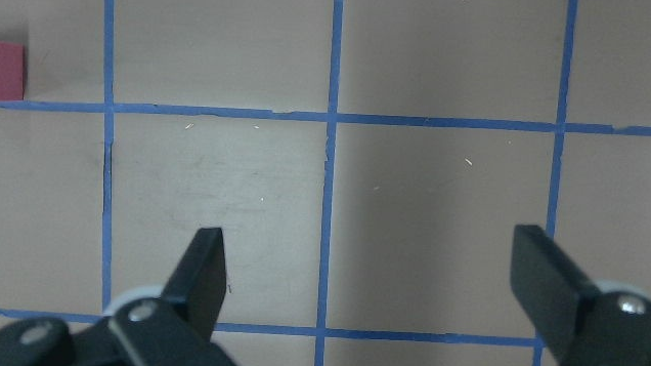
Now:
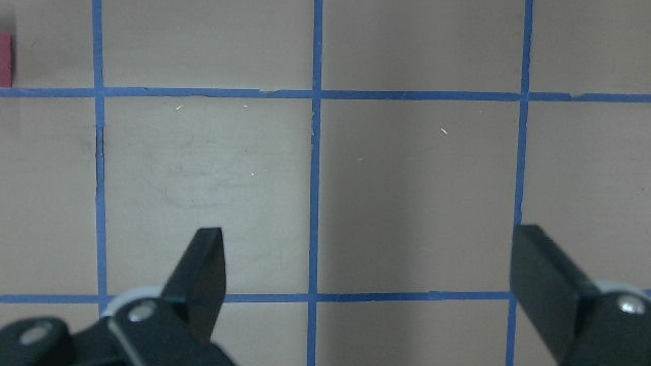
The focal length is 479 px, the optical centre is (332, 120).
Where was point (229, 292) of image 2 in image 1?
[234, 321]
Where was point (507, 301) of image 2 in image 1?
[531, 349]
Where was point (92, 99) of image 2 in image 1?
[102, 115]
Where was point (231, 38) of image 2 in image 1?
[245, 55]
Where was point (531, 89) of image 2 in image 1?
[568, 119]
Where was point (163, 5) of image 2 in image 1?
[175, 19]
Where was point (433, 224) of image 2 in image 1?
[454, 261]
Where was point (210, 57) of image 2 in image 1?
[222, 75]
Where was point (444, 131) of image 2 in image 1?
[470, 162]
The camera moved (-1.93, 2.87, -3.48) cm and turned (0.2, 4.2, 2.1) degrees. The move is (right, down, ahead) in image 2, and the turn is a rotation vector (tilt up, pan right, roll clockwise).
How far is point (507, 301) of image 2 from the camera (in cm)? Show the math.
Match in image 1: (531, 349)
Lens distortion: small
With the camera's turn undone = (531, 349) rotated by (-0.2, -4.2, -2.1) degrees = (499, 338)
Shift in y = 338 - 301 = 37 px
Pixels from centre = 338 - 120 = 218 px
Depth = (focal length · move down - pixels from centre · move ahead) / shift = (479 · 2.87 - 218 · (-3.48)) / 37 = (1374.73 - (-758.64)) / 37 = 2133.37 / 37 = 57.7 cm
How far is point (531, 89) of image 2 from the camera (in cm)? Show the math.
Match in image 1: (568, 119)
Lens distortion: small
With the camera's turn undone = (568, 119) rotated by (-0.2, -4.2, -2.1) degrees = (526, 113)
Shift in y = 113 - 89 = 24 px
Pixels from centre = 113 - 120 = -7 px
Depth = (focal length · move down - pixels from centre · move ahead) / shift = (479 · 2.87 - (-7) · (-3.48)) / 24 = (1374.73 - 24.36) / 24 = 1350.37 / 24 = 56.3 cm
